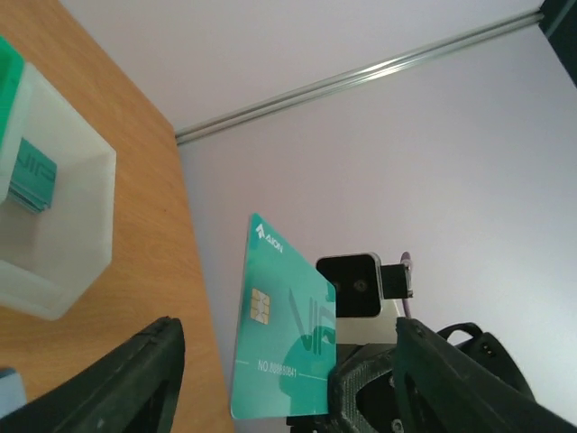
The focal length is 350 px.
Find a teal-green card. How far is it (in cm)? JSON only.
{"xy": [285, 360], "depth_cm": 10.8}
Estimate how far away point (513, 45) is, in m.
0.83
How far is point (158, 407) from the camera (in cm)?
8.3
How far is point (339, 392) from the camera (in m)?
0.14
